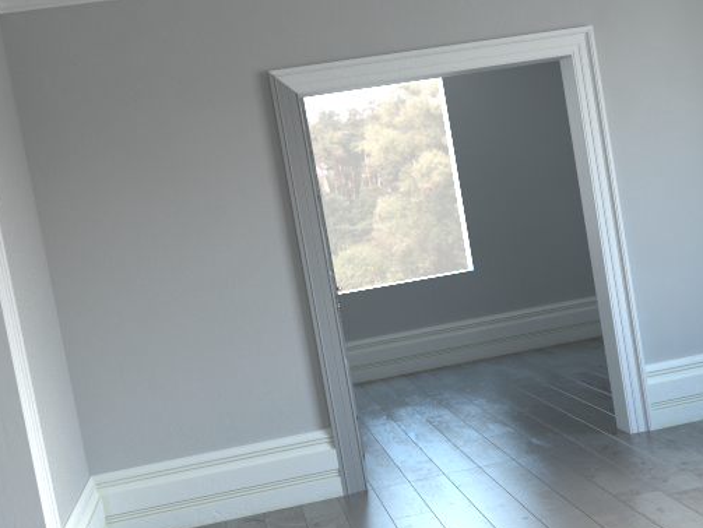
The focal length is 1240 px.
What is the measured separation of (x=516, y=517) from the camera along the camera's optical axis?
5.37 m

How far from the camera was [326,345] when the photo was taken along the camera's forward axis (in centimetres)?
641

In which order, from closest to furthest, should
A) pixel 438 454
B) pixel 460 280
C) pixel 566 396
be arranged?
pixel 438 454
pixel 566 396
pixel 460 280

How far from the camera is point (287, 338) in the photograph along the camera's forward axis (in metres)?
6.41

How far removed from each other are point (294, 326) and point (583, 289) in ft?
16.0

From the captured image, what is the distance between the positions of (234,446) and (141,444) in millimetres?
455

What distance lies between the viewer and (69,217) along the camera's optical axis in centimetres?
628

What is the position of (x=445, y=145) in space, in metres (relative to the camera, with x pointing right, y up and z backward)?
(0.98, 1.23, -12.93)

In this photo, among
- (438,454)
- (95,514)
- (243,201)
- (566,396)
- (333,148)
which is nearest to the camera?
(95,514)

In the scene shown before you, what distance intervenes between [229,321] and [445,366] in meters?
4.42

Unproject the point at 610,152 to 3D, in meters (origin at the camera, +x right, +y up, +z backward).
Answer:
(1.38, 0.59, -6.52)

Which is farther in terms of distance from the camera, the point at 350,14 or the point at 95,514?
the point at 350,14

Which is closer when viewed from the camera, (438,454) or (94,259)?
(94,259)

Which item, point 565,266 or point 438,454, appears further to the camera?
point 565,266

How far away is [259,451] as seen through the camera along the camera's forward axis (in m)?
6.39

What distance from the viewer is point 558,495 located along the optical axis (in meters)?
5.61

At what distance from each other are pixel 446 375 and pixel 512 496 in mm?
4281

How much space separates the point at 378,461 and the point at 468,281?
372 centimetres

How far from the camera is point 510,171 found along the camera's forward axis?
418 inches

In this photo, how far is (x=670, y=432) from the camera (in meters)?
6.46

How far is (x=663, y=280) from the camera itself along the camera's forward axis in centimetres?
662

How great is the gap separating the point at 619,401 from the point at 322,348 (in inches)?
66.1

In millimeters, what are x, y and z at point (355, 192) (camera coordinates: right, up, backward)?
(51, 738, -12846)
